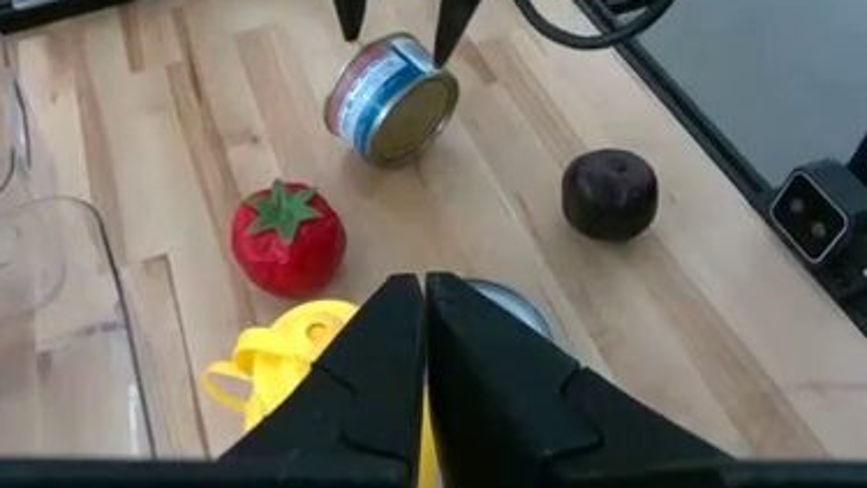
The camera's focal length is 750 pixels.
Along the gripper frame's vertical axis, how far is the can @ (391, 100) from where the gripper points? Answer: Down 0.063 meters.
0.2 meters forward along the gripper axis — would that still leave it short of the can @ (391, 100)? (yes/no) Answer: Yes.
